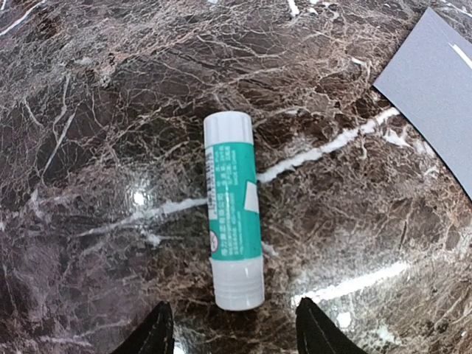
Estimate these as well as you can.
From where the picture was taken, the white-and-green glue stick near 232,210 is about 11 centimetres away.
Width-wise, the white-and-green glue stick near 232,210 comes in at 2 centimetres.
